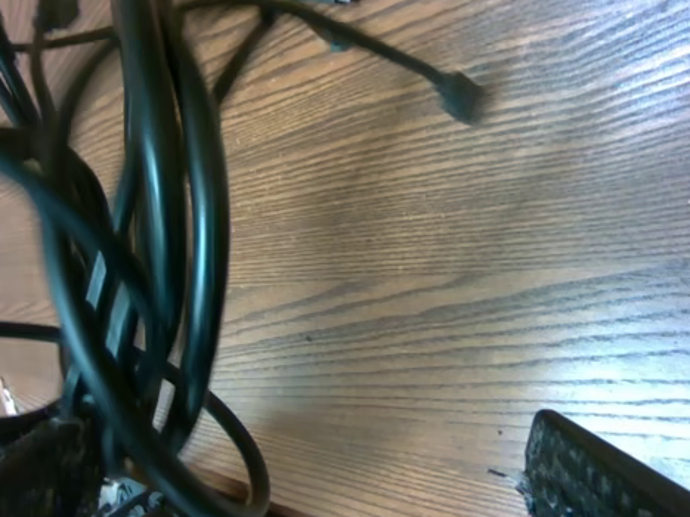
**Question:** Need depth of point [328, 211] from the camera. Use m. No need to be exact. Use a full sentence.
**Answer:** The camera sees point [328, 211] at a depth of 0.27 metres.

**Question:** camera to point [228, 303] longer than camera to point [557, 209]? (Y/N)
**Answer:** Y.

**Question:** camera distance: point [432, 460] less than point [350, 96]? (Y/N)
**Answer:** N.

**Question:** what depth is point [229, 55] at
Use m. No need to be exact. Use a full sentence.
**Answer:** Seen from the camera, point [229, 55] lies at a depth of 0.28 metres.

